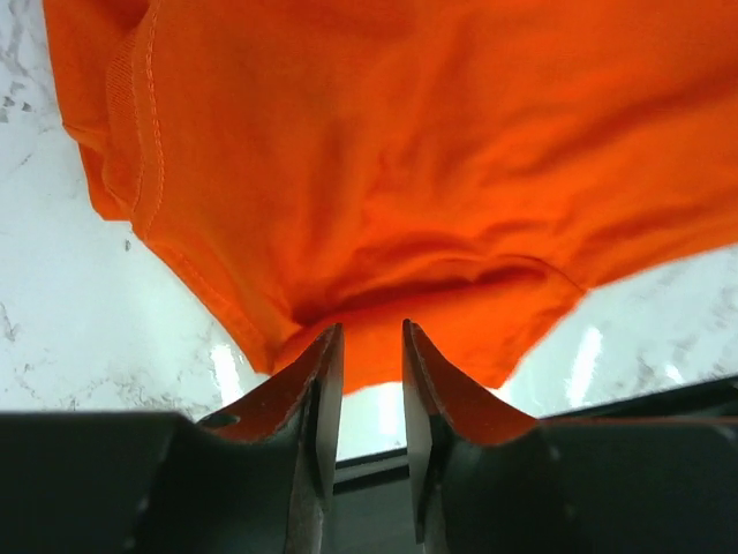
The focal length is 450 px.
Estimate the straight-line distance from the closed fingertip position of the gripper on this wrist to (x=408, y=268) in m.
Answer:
0.083

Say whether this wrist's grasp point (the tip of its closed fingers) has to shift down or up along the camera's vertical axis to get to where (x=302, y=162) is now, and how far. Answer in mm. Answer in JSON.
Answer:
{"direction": "up", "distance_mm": 68}

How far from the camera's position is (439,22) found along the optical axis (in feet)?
0.576

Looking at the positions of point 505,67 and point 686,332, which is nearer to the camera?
point 505,67

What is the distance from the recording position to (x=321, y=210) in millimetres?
203

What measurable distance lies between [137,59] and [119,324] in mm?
123

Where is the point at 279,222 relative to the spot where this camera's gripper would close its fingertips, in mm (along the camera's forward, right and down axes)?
(53, -41, -44)

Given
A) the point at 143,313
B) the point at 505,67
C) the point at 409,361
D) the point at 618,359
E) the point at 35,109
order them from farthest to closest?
the point at 618,359, the point at 143,313, the point at 505,67, the point at 35,109, the point at 409,361

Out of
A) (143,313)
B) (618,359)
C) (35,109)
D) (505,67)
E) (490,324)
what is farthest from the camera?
(618,359)

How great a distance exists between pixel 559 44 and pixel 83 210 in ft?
0.699

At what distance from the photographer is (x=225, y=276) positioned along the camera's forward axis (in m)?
0.206

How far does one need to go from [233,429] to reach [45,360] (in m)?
0.202

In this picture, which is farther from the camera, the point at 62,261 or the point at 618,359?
the point at 618,359

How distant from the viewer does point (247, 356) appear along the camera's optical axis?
0.753ft

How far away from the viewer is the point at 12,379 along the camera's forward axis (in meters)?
0.216

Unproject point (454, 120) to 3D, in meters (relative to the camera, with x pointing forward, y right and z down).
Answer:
(0.200, 0.035, -0.070)

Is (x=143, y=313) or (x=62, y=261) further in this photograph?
(x=143, y=313)

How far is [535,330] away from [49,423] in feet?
0.878

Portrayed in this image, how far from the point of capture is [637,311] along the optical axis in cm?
30.2

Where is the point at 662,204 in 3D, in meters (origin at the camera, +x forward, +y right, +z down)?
(0.252, 0.162, -0.042)

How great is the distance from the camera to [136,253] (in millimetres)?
199

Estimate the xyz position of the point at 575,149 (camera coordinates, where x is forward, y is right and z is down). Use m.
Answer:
(0.221, 0.099, -0.064)

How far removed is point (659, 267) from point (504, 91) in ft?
0.556

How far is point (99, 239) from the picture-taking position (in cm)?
19.2

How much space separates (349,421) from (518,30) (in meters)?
0.233

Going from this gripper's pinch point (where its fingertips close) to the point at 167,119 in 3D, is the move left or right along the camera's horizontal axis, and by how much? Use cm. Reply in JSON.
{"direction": "left", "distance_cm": 7.5}

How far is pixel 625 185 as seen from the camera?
9.41 inches
